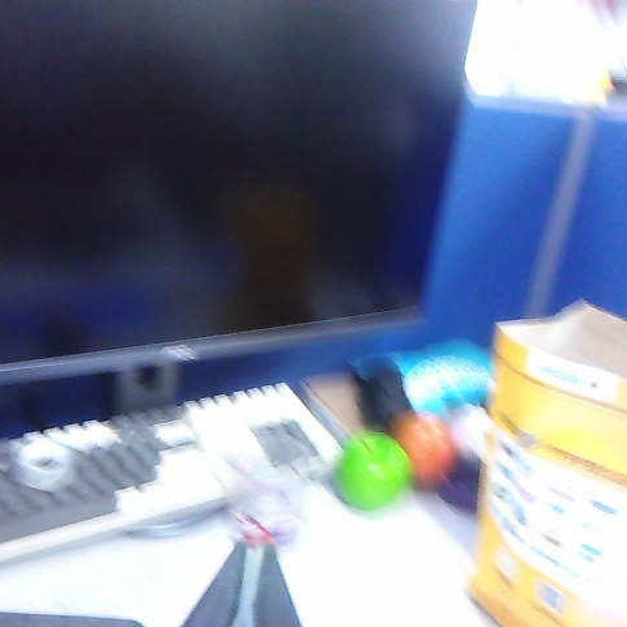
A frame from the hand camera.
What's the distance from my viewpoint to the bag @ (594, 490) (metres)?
roughly 0.399 metres
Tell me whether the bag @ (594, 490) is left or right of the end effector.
right
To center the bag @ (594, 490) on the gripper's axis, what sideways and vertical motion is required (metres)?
right: 0.197 metres and down: 0.217 metres
